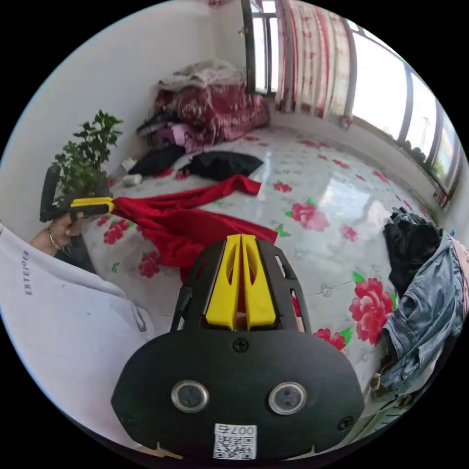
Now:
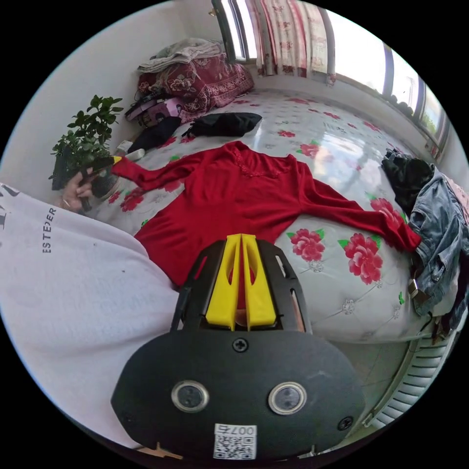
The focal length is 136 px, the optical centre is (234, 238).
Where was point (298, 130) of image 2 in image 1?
[297, 182]
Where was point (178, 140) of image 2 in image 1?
[173, 175]
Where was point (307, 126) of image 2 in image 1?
[309, 177]
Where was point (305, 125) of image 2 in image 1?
[307, 176]
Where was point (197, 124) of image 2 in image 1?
[194, 162]
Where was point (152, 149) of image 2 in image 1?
[149, 178]
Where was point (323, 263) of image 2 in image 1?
hidden
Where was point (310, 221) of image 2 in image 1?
hidden
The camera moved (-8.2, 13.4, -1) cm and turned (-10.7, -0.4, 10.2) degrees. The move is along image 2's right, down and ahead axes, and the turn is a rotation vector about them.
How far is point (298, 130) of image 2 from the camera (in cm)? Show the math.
In image 1: (297, 182)
Lens distortion: too large to triangulate
Depth ≈ 51.3 cm
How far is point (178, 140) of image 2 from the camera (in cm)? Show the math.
In image 1: (173, 175)
Lens distortion: too large to triangulate
Depth ≈ 58.2 cm
